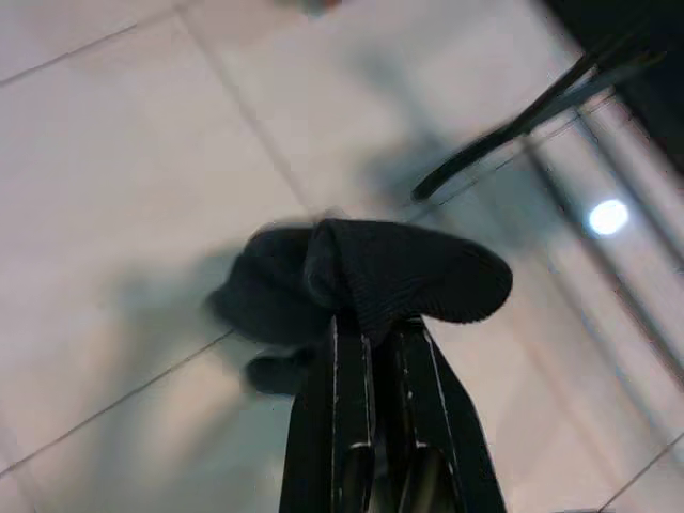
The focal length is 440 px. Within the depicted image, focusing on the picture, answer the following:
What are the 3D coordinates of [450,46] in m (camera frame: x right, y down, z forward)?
(0.199, -0.403, 0.839)

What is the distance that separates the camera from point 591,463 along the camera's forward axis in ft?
2.310

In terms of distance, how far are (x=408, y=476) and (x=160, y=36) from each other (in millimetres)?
930

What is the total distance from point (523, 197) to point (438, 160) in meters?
0.163

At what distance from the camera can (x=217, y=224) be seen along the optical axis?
29.55 inches

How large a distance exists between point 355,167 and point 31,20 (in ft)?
2.157

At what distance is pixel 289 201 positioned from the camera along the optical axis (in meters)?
0.759

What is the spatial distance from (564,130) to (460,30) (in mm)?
279

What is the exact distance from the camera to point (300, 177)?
767mm

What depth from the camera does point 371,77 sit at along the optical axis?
2.661ft

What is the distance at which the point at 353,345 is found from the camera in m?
0.081

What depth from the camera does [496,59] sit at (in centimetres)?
84.0

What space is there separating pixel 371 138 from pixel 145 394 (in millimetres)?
571

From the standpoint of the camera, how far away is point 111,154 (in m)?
0.770

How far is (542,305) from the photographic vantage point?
74.4 centimetres

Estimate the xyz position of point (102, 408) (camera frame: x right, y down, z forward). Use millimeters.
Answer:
(-380, 237, 678)

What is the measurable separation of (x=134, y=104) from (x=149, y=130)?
0.060 meters

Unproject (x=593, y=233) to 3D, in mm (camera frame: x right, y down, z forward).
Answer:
(438, -41, 774)
